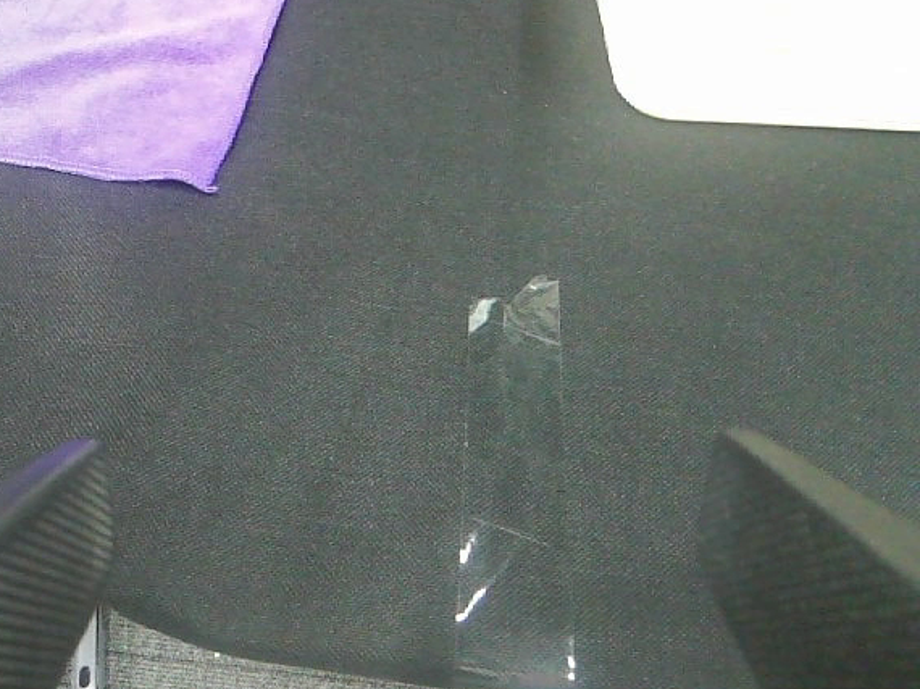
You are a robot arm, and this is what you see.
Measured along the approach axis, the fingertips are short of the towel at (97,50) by 39 centimeters.
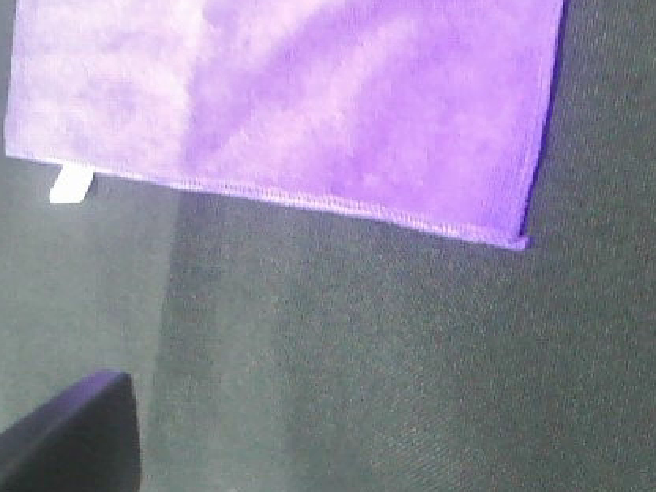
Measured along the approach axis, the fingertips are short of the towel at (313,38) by 23 centimeters.
